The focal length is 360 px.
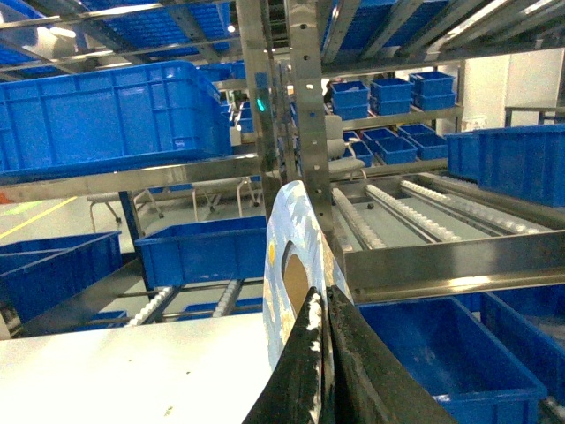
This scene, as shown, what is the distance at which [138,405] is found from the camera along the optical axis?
575 mm

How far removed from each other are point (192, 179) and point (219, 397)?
0.380m

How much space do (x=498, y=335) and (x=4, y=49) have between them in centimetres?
177.7

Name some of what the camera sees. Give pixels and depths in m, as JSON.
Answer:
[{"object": "conveyor", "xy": [401, 208], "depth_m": 1.027}]

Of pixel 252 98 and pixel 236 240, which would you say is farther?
pixel 236 240

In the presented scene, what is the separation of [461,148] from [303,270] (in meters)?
1.381

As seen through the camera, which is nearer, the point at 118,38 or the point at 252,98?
the point at 252,98

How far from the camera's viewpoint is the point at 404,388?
0.208 ft

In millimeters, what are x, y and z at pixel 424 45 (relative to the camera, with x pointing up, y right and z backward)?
(631, 482, -1285)

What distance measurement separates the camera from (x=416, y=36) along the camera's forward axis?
1.114 metres

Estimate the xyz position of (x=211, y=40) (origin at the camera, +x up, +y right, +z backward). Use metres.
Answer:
(0.545, -0.244, -1.077)

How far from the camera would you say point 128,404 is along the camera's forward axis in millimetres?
582

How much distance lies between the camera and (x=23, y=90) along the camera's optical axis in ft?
2.085

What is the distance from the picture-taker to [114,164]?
2.198 feet

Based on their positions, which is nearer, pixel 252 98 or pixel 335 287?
pixel 335 287

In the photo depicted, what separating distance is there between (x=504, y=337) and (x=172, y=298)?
42.87 inches

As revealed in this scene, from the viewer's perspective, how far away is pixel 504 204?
91.2 cm

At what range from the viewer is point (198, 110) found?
67.9cm
